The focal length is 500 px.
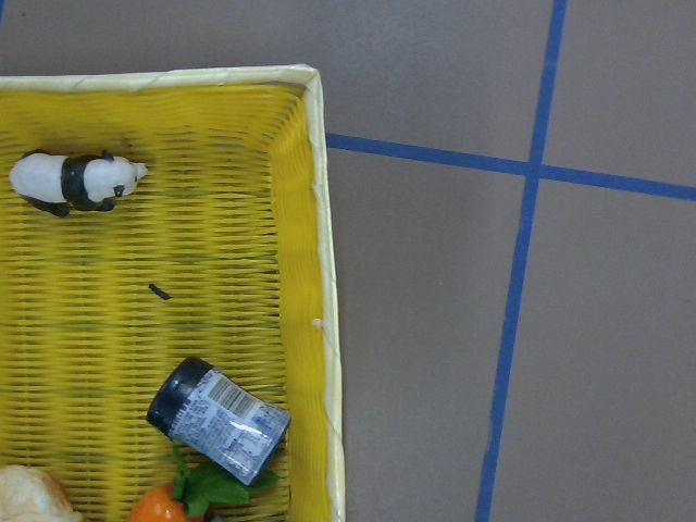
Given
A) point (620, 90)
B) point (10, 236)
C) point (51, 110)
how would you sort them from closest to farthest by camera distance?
point (51, 110), point (10, 236), point (620, 90)

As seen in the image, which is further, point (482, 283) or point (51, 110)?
point (482, 283)

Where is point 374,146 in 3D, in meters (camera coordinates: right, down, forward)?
(0.019, -0.081, 0.361)

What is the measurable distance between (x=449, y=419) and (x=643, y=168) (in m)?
0.231

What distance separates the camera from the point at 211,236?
1.141ft

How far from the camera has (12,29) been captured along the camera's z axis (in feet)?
1.173

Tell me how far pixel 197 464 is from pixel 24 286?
6.66 inches

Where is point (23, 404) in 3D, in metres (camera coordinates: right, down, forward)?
(-0.220, 0.098, 0.338)

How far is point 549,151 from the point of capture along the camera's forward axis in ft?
1.196

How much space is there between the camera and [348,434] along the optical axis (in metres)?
0.356

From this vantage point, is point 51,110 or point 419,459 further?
point 419,459

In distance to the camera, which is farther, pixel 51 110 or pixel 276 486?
pixel 276 486

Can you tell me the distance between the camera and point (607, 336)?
362 mm

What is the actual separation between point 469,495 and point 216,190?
0.916 ft

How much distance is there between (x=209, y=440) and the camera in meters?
0.303

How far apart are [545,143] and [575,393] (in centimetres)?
18.2

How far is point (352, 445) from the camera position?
35.5cm

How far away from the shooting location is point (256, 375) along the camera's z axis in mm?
348

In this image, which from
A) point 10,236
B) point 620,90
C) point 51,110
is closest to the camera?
point 51,110

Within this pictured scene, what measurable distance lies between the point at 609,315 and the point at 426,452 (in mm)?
165

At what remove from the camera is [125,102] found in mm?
299

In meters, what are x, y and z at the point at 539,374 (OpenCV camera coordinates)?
(0.138, 0.083, 0.360)

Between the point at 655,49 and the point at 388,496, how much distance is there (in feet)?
1.242
